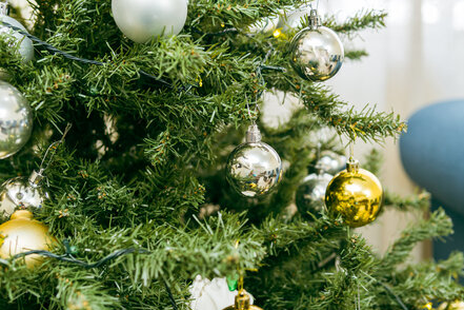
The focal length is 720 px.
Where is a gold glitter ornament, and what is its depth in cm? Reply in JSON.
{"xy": [355, 195], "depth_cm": 78.9}
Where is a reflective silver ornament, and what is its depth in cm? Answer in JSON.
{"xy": [254, 166], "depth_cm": 73.1}
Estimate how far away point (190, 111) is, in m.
0.72
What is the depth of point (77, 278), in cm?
64.4
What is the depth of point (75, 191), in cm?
73.1
